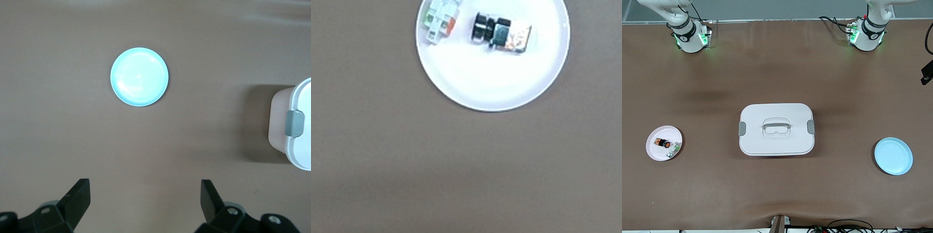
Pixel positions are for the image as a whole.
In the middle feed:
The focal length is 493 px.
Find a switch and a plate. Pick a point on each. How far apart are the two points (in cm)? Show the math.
Switch: pixel (499, 34), depth ≈ 57.9 cm
Plate: pixel (489, 86), depth ≈ 61.2 cm
Gap in the image plane ≈ 5.9 cm
Depth gap = 61.2 - 57.9 = 3.3 cm
Straight-line distance = sqrt(gap in the image plane^2 + depth gap^2) = sqrt(5.9^2 + 3.3^2) = 6.8 cm
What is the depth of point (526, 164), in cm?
62.4
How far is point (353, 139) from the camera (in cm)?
62.7
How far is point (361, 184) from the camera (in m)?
0.634
